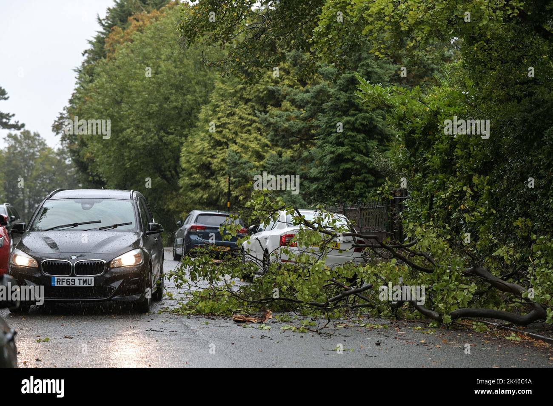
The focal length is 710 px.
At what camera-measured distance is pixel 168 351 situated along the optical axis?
7.23m

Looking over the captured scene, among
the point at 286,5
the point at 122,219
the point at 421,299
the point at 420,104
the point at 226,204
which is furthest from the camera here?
the point at 226,204

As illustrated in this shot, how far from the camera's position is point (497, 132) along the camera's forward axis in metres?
11.4

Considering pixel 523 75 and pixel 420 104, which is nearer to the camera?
pixel 523 75

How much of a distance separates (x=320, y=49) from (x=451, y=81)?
5420 millimetres

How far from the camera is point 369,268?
9.32 metres

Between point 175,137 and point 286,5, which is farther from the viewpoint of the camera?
point 175,137

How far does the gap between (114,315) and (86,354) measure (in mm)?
3100

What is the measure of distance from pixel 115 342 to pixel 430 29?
6.66m

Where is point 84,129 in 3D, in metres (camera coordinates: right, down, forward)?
(-14.62, -5.62, 53.94)

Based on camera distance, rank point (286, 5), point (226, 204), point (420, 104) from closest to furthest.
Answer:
point (420, 104), point (286, 5), point (226, 204)

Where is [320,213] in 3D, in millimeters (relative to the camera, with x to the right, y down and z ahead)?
(611, 137, 9734)

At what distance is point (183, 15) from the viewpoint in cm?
1791

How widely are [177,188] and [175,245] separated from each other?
26030 mm

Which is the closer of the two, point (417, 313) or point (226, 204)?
point (417, 313)

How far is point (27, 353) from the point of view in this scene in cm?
704

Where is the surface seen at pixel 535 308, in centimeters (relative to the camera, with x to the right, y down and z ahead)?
(301, 123, 825)

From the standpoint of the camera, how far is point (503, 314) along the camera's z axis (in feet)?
27.6

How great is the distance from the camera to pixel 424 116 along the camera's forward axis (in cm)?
1432

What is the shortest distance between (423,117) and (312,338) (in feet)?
24.2

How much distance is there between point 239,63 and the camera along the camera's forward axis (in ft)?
61.5

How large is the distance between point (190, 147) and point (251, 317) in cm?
3519

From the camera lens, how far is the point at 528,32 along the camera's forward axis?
1070 cm
